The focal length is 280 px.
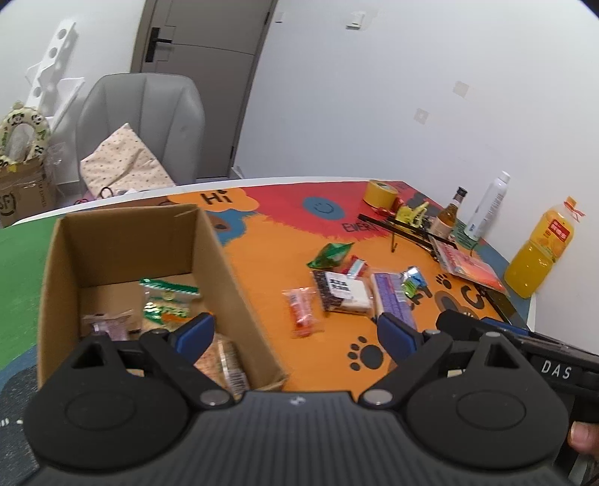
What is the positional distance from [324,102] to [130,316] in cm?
134.1

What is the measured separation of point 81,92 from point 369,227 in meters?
1.76

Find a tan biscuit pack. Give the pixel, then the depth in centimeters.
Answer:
(225,359), 20.1 centimeters

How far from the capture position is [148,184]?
2.724ft

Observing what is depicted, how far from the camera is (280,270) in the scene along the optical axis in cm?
38.8

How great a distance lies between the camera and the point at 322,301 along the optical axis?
344 mm

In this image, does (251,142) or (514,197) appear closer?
(514,197)

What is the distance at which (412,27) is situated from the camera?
0.79m

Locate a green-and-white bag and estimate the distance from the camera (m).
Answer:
(169,299), 0.250 m

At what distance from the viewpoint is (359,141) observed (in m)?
1.15

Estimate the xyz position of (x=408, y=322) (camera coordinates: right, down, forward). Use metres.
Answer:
(0.145, 0.094, 0.330)

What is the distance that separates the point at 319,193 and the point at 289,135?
1.04 m

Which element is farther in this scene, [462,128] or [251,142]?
[251,142]

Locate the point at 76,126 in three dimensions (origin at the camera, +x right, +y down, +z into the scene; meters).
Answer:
(-0.714, -0.400, 0.627)

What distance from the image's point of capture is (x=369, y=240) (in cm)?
52.6

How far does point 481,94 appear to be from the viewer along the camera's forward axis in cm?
68.2

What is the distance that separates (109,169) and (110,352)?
903 mm

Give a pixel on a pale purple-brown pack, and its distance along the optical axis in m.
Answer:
(109,323), 0.205 m

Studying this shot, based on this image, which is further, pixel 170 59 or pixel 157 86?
pixel 170 59

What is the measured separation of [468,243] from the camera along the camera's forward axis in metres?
0.70

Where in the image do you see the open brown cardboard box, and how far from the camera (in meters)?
(221, 262), 0.231 meters
